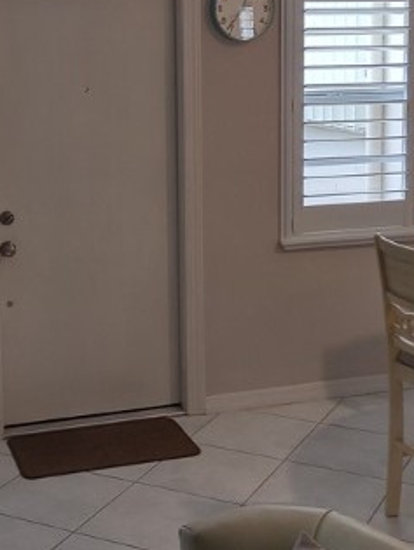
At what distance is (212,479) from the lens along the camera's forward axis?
397cm

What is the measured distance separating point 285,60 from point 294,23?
17cm

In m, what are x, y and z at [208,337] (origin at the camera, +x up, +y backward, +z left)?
(-0.28, -4.57, -0.01)

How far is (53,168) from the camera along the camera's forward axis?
13.9ft

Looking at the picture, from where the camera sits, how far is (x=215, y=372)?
462 cm

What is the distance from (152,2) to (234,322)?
4.88 ft

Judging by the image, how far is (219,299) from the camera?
14.9 ft

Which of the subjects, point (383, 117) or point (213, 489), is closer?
point (213, 489)

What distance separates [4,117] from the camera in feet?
13.5

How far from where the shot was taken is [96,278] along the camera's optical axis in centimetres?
440

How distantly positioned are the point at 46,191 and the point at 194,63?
2.78ft

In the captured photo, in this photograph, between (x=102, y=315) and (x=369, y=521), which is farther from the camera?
(x=102, y=315)

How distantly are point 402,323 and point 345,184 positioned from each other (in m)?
1.25

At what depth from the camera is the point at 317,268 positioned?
4.67 m

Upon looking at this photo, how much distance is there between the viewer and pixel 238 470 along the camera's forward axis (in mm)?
4052

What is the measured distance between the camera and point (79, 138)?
424 cm

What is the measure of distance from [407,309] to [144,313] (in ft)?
4.67

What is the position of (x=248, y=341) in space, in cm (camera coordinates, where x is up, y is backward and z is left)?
(-30, -464, -19)

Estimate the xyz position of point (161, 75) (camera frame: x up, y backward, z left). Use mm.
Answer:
(873, -4294, 198)

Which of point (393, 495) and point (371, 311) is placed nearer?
point (393, 495)

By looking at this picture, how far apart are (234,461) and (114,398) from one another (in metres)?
0.71
